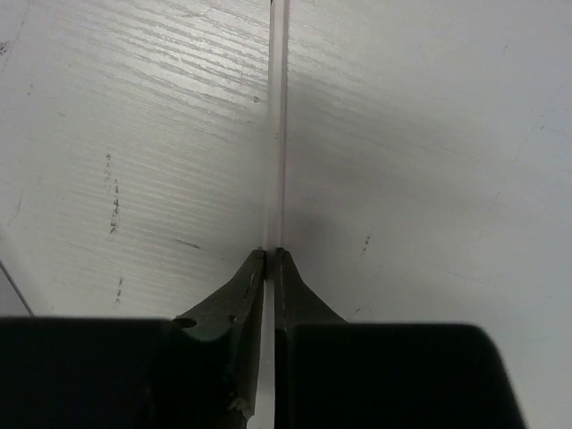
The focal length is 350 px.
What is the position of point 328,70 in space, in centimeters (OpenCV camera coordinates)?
(1.6, -5.6, 13.0)

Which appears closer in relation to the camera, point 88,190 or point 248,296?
point 248,296

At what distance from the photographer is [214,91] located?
5.13 inches

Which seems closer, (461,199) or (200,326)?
(200,326)

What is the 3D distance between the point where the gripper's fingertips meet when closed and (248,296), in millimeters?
55

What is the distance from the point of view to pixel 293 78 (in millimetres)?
130

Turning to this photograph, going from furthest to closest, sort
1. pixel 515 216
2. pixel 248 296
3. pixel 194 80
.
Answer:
pixel 515 216 → pixel 194 80 → pixel 248 296

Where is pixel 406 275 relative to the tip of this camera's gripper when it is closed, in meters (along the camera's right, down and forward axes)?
(0.060, 0.009, 0.007)

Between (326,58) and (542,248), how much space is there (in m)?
0.126

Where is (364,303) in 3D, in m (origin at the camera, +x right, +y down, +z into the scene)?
(0.036, 0.038, 0.160)

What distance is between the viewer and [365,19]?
0.125 metres

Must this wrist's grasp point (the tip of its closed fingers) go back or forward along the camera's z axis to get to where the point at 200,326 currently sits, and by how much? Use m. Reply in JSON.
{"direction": "back", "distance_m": 0.079}

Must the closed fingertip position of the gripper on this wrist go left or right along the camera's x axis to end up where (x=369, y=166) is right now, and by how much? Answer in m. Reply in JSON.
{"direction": "right", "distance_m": 0.040}

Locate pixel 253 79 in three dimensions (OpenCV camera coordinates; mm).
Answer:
(-12, -52, 130)

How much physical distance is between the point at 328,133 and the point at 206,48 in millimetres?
54

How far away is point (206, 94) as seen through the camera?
0.428 feet

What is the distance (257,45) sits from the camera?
4.97 inches

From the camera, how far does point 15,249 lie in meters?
0.145

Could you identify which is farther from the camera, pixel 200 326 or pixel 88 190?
pixel 88 190

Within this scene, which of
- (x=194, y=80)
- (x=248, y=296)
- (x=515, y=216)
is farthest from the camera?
(x=515, y=216)

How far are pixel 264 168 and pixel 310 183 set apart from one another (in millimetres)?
20

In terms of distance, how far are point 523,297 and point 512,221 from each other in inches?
1.56

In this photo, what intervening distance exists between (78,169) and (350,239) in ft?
0.374

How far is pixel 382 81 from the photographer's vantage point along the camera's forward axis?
132 mm

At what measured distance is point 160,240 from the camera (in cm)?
14.7

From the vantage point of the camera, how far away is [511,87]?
0.440 feet

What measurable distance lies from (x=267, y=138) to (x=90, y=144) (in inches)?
2.69
